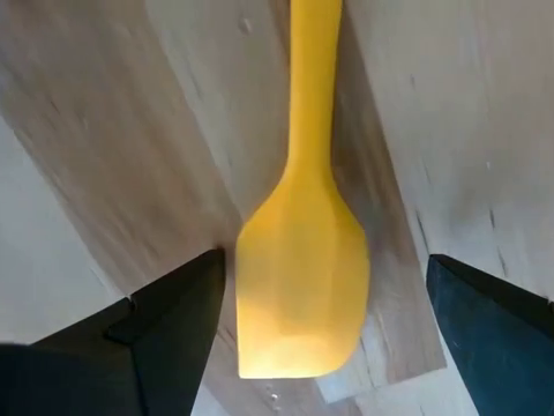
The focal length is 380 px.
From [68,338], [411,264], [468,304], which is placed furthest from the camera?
[411,264]

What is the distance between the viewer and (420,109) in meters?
0.091

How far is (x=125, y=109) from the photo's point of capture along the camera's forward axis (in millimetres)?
91

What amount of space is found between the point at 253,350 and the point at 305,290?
0.022m

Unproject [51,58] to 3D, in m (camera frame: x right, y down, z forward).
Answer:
(-0.051, -0.034, 0.086)

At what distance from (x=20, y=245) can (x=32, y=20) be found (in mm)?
57

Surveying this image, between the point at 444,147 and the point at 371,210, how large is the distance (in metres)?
0.025

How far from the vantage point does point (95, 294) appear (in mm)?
110

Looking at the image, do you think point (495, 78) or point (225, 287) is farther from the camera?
point (225, 287)

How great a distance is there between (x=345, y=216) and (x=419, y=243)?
28mm

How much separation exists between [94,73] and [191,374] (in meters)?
0.072

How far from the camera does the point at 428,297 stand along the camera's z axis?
10.7 cm

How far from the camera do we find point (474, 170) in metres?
0.097

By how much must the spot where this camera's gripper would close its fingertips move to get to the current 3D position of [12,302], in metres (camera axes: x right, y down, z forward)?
(-0.092, 0.007, 0.002)

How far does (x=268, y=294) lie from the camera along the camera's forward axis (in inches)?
3.69

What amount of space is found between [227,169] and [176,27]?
3.4cm

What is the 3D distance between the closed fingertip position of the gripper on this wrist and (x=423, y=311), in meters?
0.033

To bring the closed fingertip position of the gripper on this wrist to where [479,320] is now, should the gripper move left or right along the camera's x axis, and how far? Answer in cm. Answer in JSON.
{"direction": "right", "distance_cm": 2.9}

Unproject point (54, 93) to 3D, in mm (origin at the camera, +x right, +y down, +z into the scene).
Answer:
(-52, -27, 89)

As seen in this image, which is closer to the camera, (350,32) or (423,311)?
(350,32)

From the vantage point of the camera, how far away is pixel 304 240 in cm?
9.0

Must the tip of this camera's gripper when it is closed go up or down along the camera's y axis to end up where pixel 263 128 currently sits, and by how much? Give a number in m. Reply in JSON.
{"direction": "up", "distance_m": 0.039}

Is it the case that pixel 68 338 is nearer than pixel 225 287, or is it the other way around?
pixel 68 338

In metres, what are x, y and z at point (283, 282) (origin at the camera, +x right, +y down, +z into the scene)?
(0.002, 0.018, 0.092)

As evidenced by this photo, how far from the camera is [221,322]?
11.5cm

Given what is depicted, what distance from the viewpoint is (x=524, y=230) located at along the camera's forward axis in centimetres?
10.4

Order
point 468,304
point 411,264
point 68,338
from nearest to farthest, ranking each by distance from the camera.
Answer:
point 68,338
point 468,304
point 411,264
